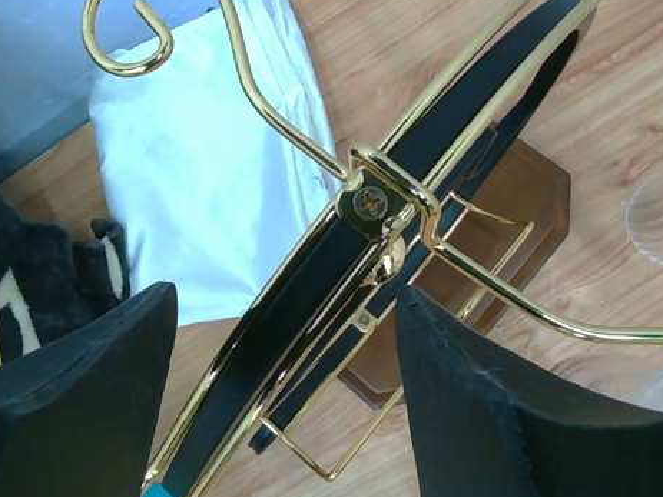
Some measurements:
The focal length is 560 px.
<question>depth check: the surface at <82, 388> vs the surface at <83, 206>, which is farther</question>
<answer>the surface at <83, 206></answer>
<question>Where along the depth axis is the surface at <546, 235>, counting from the camera?</question>
<answer>15.8 inches</answer>
<question>Is the surface at <171, 301> farther from the camera than the surface at <453, 298>, or is it the other way around?</question>
<answer>the surface at <453, 298></answer>
<question>Checking: how far is the surface at <17, 86> from my camera right now?</question>
<answer>18.0 inches</answer>
<question>Let me know the depth of the surface at <636, 136>.</question>
<answer>15.8 inches</answer>
<question>What is the distance between the surface at <636, 136> and the surface at <171, 301>, measured point to point?</question>
<answer>14.8 inches</answer>
